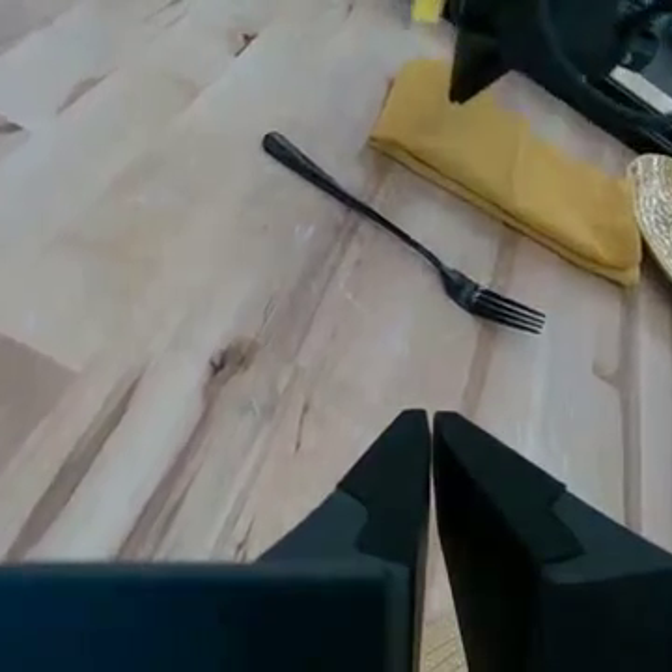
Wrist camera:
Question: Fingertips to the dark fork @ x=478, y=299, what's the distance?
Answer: approx. 28.1 cm

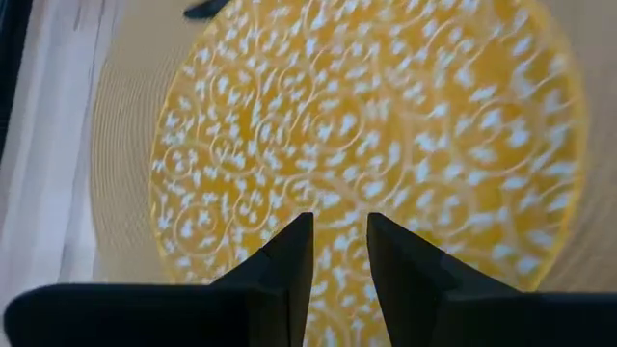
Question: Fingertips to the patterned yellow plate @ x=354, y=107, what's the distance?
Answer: approx. 8.1 cm

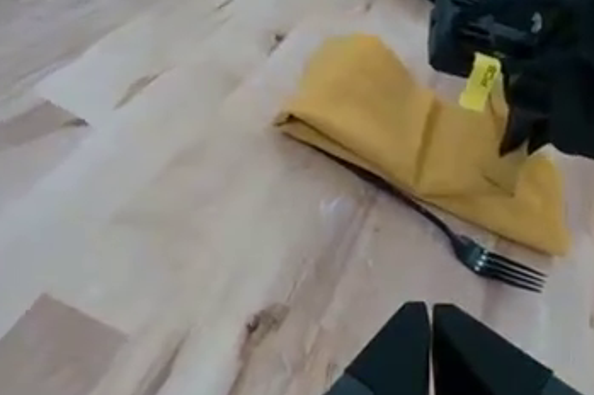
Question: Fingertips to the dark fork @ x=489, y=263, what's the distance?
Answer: approx. 29.0 cm

